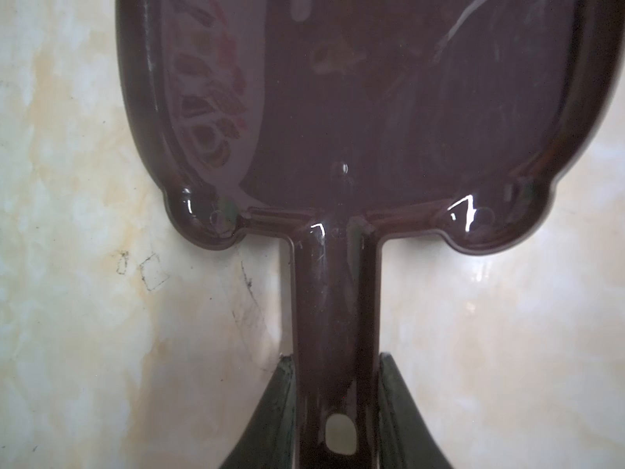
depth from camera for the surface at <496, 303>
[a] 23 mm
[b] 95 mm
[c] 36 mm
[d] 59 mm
b
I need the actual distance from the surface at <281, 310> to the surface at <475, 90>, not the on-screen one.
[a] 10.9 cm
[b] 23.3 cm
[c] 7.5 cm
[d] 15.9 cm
a
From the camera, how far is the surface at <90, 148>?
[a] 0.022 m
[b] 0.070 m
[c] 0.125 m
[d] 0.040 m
c
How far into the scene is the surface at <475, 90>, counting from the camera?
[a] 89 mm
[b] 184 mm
a
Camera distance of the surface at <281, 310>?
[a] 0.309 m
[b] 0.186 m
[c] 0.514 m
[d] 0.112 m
d
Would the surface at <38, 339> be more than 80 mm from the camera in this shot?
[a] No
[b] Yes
b
